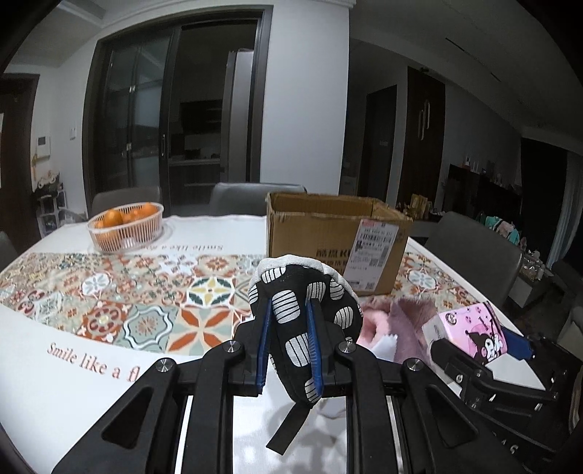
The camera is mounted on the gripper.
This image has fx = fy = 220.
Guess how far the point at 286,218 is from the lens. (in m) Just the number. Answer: 0.30
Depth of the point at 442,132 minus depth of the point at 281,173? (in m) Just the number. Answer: 0.63
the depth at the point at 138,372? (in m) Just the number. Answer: 0.20
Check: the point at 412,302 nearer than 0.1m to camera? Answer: No
